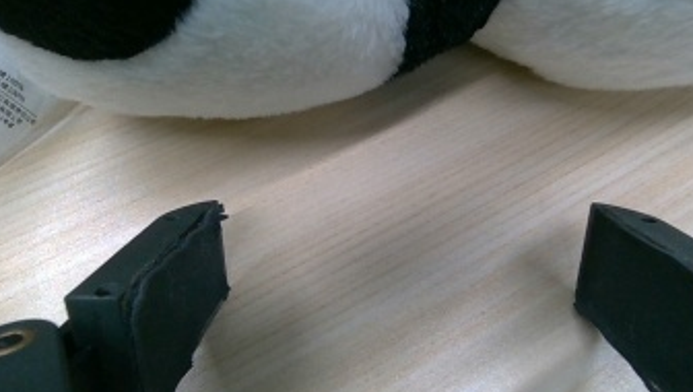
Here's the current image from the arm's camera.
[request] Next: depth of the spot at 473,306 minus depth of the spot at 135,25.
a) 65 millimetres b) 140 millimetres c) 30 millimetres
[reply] c)
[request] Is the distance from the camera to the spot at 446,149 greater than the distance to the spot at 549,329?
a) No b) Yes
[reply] b)
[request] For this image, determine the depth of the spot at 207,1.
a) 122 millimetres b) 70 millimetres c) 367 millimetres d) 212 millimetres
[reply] b)
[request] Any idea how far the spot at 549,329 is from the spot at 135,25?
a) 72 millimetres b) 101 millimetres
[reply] b)
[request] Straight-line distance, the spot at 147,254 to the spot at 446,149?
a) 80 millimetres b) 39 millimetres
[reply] a)
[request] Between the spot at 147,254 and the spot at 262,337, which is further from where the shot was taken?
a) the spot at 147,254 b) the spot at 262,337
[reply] b)
